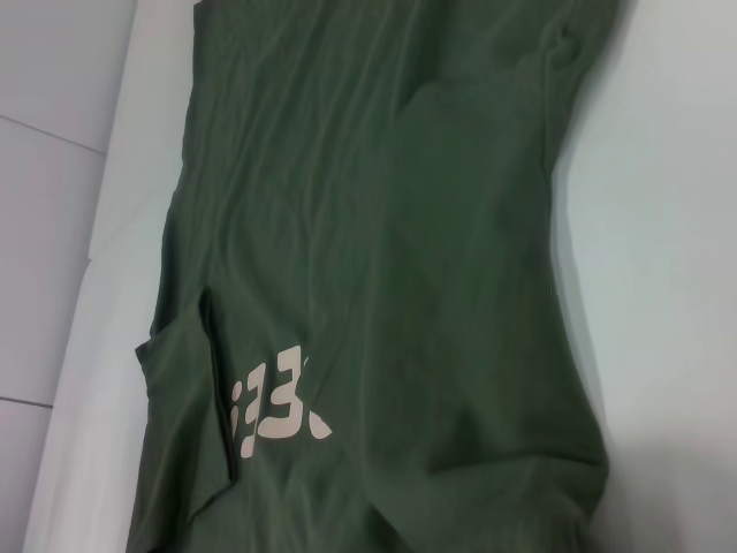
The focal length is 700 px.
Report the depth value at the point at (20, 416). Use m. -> 0.910 metres
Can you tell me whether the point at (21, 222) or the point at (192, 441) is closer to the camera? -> The point at (192, 441)
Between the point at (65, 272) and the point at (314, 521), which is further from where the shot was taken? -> The point at (65, 272)
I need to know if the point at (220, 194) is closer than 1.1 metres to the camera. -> Yep
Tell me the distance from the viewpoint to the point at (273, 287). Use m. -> 0.458 metres
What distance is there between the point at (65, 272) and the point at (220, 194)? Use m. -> 0.512 metres
